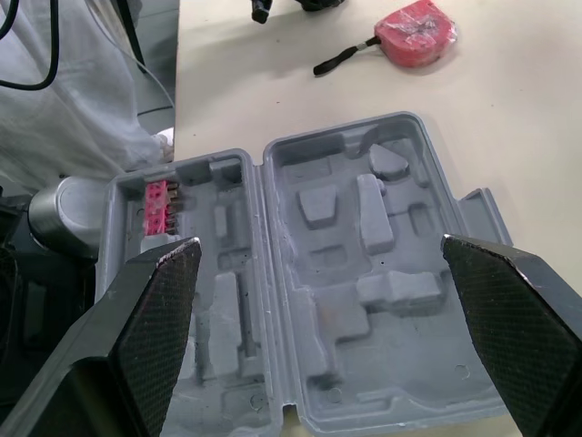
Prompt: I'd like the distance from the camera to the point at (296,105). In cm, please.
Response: around 30.7 cm

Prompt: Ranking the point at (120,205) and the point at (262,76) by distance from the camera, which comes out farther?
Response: the point at (262,76)

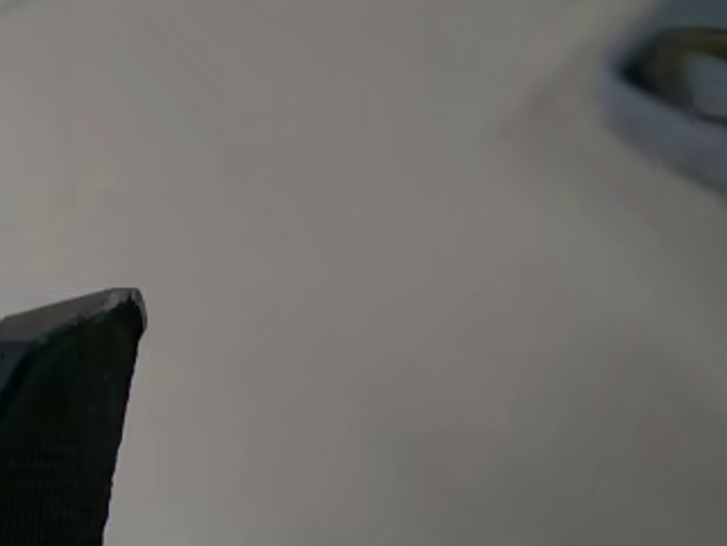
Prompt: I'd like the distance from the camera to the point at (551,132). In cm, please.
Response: around 27.1 cm

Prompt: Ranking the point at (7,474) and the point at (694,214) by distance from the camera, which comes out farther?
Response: the point at (694,214)

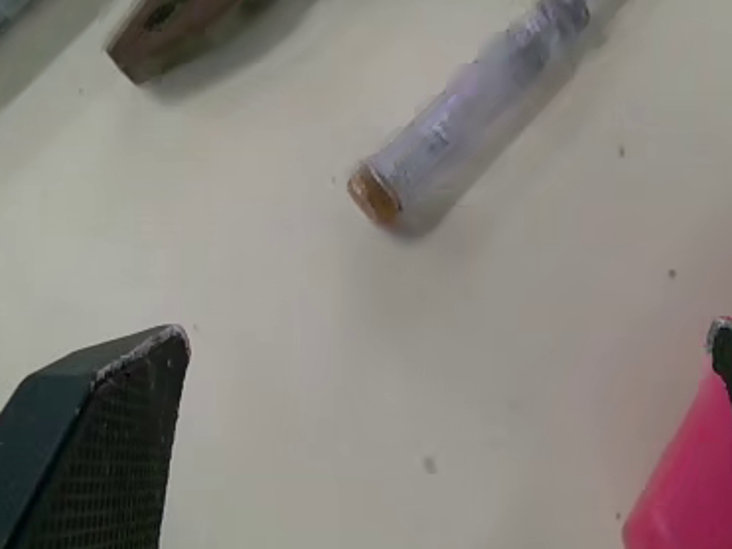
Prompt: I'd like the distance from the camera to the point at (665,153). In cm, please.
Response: around 16.2 cm

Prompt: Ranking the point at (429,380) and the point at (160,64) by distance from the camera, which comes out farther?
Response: the point at (160,64)

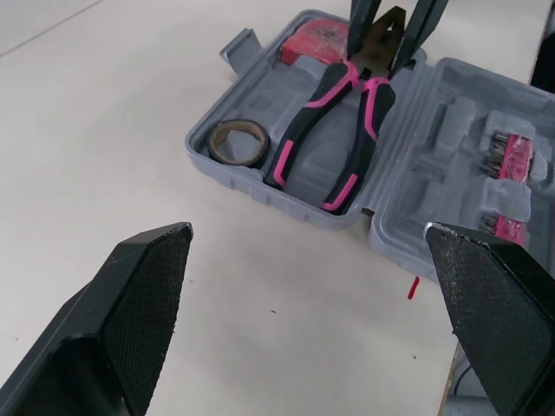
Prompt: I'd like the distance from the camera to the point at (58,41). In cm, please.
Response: around 29.3 cm

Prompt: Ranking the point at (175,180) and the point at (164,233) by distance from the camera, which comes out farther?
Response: the point at (175,180)

